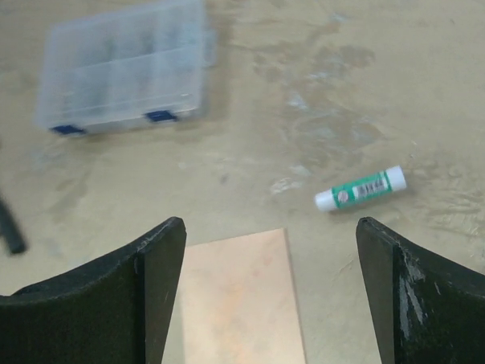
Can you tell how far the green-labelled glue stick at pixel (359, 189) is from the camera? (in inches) 11.5 inches
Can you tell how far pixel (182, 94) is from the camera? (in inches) 14.1 inches
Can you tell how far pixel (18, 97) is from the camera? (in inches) 19.6 inches
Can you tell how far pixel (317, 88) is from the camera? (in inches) 13.8 inches
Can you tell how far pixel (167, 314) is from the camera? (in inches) 4.9 inches
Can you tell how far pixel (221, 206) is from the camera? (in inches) 14.0 inches
